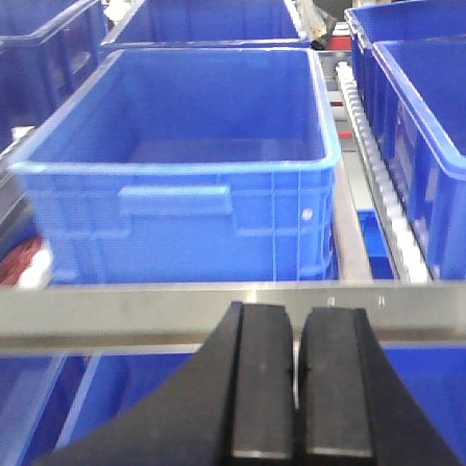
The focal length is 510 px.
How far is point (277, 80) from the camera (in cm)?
86.0
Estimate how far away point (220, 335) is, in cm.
10.6
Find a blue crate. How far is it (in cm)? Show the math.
Pixel: (206, 187)
Endpoints: (12, 167), (336, 163)
Size in pixels = √((336 - 12)² + (167 - 163)²) = 324 px
True size ≈ 30.9 cm
Depth = focal length × true size / size in pixels = 510 × 30.9 / 324 = 48.6 cm
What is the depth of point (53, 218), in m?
0.53
